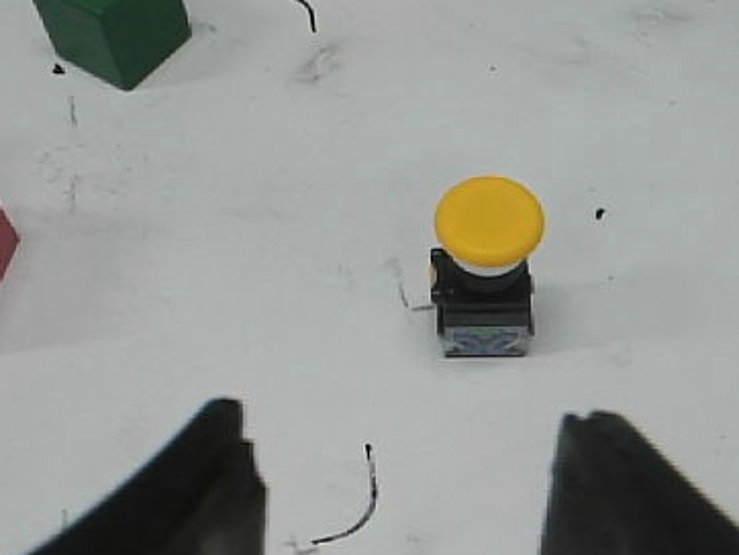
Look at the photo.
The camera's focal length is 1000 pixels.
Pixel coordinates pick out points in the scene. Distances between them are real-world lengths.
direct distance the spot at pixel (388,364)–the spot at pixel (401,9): 20.6 cm
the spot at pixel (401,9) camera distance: 51.0 cm
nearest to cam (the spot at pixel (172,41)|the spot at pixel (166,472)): the spot at pixel (166,472)
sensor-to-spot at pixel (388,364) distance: 39.7 cm
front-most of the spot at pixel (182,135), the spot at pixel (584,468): the spot at pixel (584,468)
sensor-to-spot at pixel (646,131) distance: 45.6 cm
